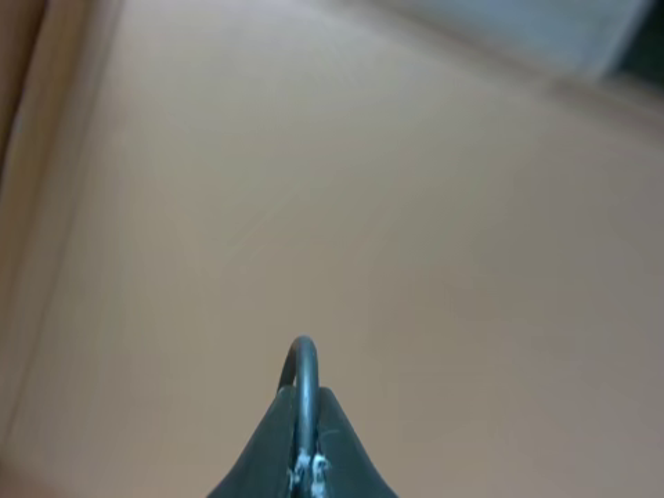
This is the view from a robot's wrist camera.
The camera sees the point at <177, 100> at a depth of 52.8 cm.
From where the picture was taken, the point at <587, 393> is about 51.2 cm away.
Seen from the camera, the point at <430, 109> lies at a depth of 49.3 cm.
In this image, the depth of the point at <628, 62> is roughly 196.2 cm.
